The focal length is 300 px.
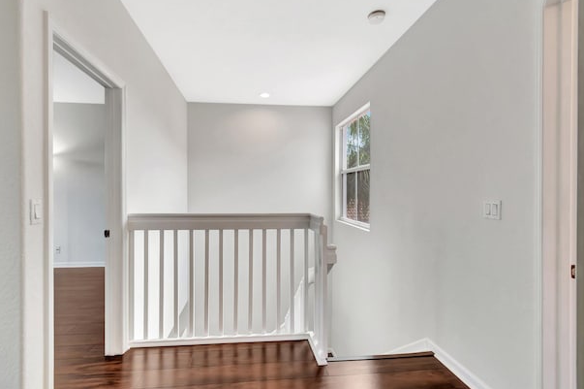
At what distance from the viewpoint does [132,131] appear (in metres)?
2.23

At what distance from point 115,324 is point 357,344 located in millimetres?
2585

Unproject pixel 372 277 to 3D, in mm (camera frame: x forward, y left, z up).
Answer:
(3146, -833, -865)

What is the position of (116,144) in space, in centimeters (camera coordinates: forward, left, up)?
(199, 118, 34)

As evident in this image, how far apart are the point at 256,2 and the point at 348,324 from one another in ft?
11.7

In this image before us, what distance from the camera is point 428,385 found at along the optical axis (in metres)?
1.76

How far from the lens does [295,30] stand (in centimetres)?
245

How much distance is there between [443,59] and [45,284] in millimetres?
2576

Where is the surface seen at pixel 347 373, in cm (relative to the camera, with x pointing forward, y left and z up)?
(183, -33, -109)

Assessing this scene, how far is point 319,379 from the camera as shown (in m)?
1.76

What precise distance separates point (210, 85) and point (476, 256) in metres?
3.36

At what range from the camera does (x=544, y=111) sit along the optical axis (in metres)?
1.34

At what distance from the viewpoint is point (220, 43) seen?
8.70ft

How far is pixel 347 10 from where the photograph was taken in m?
2.18

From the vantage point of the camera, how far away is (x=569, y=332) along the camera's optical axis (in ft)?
4.25

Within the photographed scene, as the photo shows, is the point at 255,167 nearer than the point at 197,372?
No

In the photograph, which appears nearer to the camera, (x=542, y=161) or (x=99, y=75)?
(x=542, y=161)

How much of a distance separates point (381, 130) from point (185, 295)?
3032mm

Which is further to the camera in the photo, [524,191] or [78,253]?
[78,253]

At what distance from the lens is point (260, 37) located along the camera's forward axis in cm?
255

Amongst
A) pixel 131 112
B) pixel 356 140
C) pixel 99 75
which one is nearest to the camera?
pixel 99 75

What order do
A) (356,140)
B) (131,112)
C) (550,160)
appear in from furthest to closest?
(356,140)
(131,112)
(550,160)

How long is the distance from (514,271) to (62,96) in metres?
5.22
